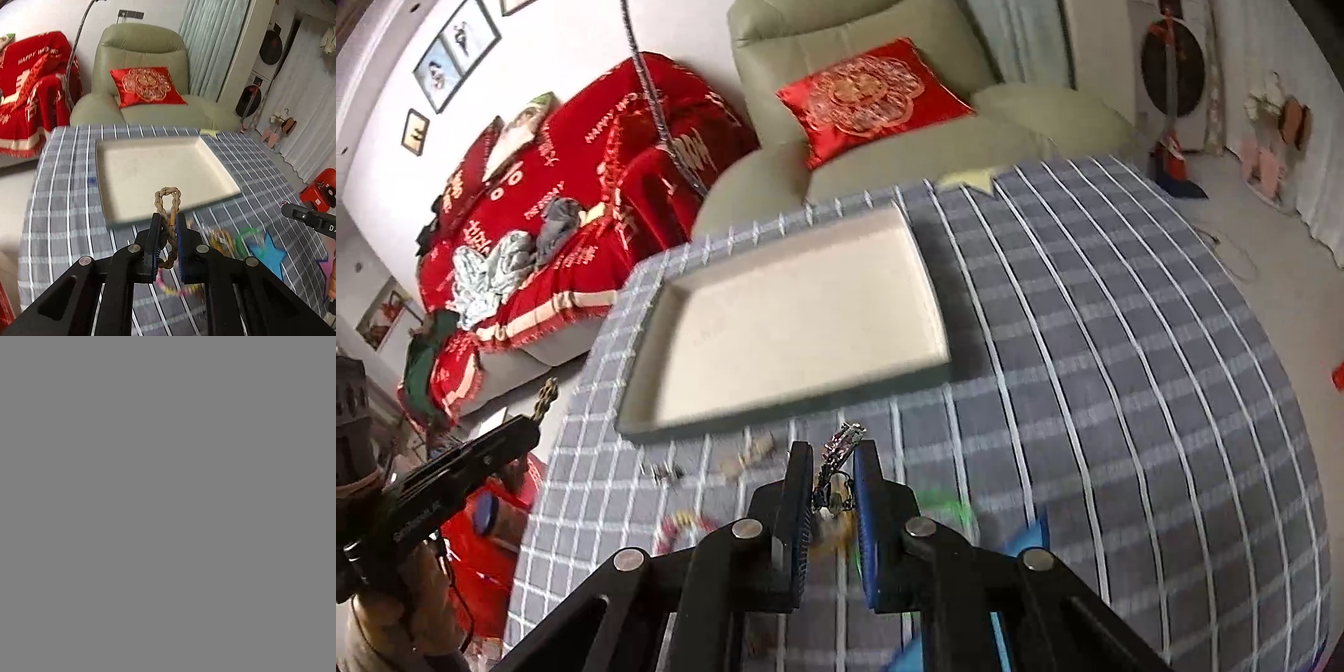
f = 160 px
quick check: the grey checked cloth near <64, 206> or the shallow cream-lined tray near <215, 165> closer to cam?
The grey checked cloth.
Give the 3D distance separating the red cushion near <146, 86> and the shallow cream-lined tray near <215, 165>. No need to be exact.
Approx. 71 cm.
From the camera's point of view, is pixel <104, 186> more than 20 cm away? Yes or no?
Yes.
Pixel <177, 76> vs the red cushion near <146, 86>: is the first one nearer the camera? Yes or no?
No.
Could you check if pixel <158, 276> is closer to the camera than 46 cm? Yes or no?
Yes.
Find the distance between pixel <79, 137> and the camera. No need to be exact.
Approx. 39 cm.
